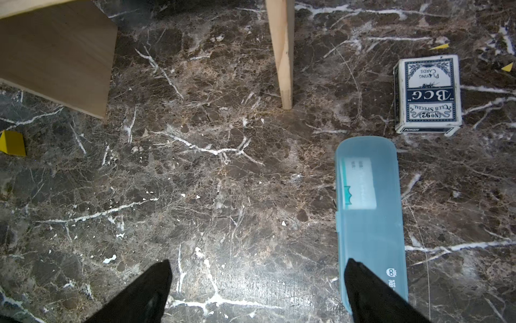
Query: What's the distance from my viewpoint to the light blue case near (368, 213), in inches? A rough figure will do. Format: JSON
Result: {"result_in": 9}
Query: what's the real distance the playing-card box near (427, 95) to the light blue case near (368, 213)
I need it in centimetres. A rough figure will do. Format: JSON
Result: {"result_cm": 16}
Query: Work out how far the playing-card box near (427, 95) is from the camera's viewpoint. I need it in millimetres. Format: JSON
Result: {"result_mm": 237}
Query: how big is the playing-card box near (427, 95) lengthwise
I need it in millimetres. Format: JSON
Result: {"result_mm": 95}
